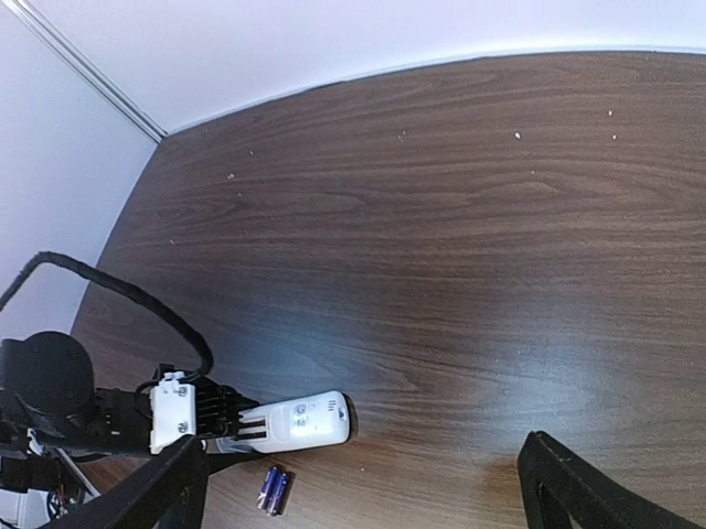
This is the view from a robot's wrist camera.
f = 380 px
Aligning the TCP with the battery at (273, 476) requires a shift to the left.
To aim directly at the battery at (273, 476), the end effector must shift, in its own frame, down.
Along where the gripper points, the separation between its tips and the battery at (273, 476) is 0.13 meters.
